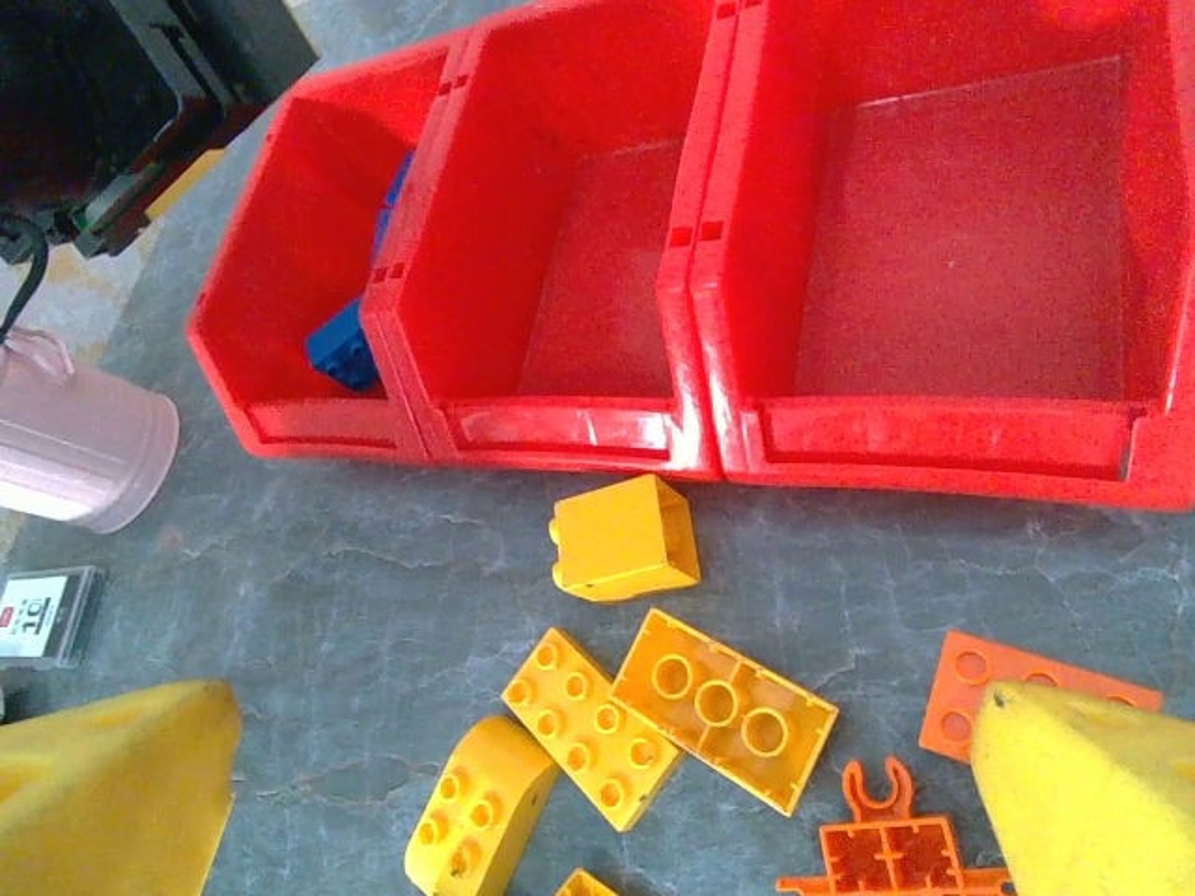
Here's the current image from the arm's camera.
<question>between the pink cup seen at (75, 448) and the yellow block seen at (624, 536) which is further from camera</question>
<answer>The pink cup is deeper.</answer>
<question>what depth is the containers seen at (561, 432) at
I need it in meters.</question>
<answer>Its depth is about 0.26 meters.</answer>
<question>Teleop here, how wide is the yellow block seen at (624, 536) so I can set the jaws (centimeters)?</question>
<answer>Maybe 5 centimeters.</answer>
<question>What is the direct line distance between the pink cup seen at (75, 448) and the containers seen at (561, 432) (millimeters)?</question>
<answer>Around 299 millimeters, point to point.</answer>
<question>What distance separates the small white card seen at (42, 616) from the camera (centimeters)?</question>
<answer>Roughly 42 centimeters from the viewpoint.</answer>
